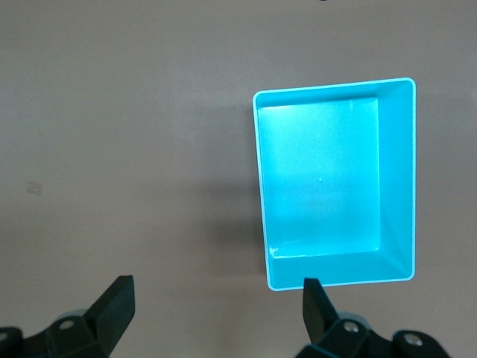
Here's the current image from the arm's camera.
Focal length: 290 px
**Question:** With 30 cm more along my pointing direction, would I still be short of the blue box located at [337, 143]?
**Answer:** yes

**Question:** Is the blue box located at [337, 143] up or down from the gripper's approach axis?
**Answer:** It's up in the gripper's frame.

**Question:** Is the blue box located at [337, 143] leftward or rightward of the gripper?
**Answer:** Confirmed: right.

